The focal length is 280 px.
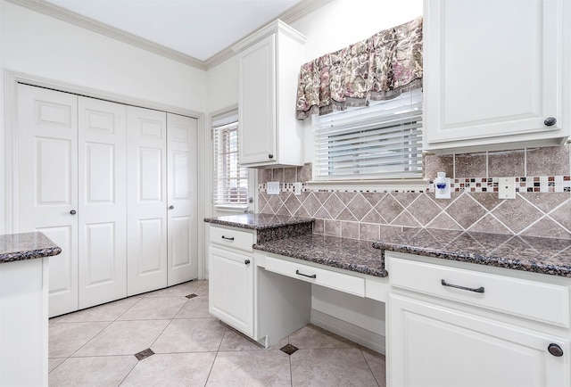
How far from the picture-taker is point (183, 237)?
11.2ft

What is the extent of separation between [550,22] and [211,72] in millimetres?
3220

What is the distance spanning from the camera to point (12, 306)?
1089 mm

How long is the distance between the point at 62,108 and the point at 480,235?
3390 mm

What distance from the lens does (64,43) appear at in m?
2.53

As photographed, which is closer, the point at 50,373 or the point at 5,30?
the point at 50,373

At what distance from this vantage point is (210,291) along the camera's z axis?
2361 millimetres

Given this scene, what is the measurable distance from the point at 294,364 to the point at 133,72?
10.3 ft

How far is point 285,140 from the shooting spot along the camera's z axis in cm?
226

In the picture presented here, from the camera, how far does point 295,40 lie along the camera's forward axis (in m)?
2.33

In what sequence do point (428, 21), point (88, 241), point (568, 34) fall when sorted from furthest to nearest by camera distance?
point (88, 241) → point (428, 21) → point (568, 34)

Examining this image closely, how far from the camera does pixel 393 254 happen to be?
128 cm

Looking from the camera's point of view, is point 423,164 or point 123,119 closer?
point 423,164

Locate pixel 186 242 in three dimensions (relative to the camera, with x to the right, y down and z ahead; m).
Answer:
(-1.23, 0.61, 3.46)

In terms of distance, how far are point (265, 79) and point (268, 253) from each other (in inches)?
54.8

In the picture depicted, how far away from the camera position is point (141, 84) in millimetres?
3016

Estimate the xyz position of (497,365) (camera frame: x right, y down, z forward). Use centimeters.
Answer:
(79, 64, 104)

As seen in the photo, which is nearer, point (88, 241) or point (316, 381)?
point (316, 381)

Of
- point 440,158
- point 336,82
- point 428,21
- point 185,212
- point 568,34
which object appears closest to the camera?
point 568,34

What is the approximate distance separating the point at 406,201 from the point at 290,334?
4.49 feet

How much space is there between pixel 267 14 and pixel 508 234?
8.32 ft

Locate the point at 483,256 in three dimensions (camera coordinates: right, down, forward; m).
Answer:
(0.74, 0.24, 1.05)

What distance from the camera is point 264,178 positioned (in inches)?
110
